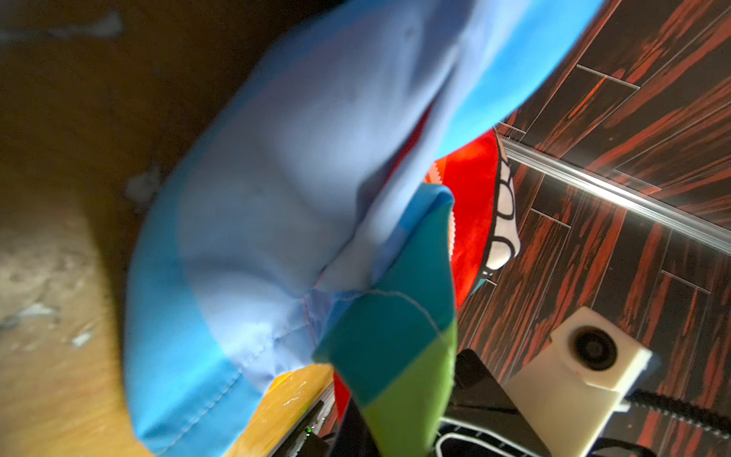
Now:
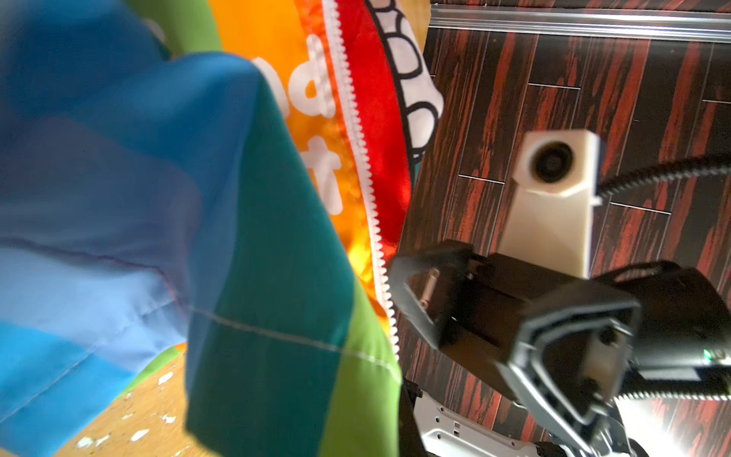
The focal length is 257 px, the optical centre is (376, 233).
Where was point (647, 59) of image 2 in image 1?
[623, 224]
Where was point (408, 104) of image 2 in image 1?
[495, 234]
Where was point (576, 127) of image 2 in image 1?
[563, 259]
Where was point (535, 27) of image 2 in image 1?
[543, 168]
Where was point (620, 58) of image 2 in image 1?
[603, 215]
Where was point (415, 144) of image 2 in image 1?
[488, 264]
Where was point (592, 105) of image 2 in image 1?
[578, 244]
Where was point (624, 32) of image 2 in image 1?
[609, 197]
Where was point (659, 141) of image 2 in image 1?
[626, 291]
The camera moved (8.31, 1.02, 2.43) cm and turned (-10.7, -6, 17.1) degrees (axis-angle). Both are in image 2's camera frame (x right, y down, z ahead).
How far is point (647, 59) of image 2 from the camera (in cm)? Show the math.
In image 1: (623, 224)
Lens distortion: small, but non-square pixels can throw off triangulation
Estimated depth ~ 55.9 cm
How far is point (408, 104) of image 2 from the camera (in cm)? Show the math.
In image 1: (495, 234)
Lens distortion: small, but non-square pixels can throw off triangulation
Estimated depth ~ 16.4 cm
